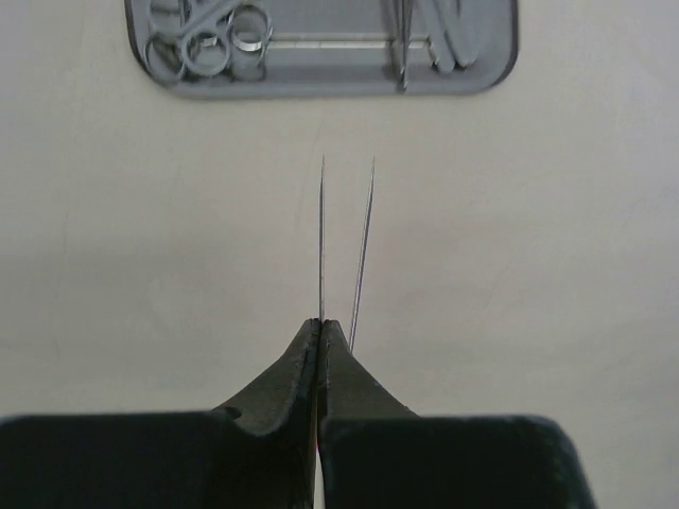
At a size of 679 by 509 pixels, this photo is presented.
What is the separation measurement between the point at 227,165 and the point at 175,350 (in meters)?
0.12

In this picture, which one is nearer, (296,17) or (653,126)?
(296,17)

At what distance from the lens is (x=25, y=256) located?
24.0 centimetres

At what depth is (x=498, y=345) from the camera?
0.30 meters

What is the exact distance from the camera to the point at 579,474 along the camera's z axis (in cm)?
3.2

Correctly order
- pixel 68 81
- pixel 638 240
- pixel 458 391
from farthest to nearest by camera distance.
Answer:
1. pixel 638 240
2. pixel 458 391
3. pixel 68 81

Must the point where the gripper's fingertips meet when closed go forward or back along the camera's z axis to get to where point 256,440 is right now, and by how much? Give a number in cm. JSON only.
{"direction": "back", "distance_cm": 10.7}

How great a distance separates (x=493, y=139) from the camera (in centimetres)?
28.9

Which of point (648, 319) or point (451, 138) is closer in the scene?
point (451, 138)

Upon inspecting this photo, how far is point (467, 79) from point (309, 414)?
271 millimetres

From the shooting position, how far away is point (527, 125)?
29.3 centimetres

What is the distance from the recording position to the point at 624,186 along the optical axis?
313 millimetres

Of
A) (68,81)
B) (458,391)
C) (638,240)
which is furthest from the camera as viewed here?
(638,240)

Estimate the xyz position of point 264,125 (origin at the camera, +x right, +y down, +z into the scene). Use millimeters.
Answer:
(-51, -83, 260)

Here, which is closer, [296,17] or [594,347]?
[296,17]

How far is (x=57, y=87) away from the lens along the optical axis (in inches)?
9.33

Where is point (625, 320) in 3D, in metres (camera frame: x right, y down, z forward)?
(0.219, 0.049, 0.321)

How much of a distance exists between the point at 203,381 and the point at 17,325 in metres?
0.11

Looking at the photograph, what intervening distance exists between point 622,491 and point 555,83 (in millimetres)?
327

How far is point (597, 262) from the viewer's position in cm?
31.2

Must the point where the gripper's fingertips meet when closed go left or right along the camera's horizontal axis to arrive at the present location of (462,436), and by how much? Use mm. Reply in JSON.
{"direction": "right", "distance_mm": 17}

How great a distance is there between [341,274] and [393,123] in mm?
106

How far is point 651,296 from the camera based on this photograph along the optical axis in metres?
0.32

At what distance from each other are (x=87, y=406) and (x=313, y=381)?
23.1 centimetres

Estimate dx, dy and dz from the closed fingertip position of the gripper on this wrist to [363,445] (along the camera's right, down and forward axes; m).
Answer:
(0.009, -0.010, -0.116)

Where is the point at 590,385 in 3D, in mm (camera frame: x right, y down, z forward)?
(190, 99, 319)

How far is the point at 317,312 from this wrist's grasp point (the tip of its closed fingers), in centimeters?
12.8
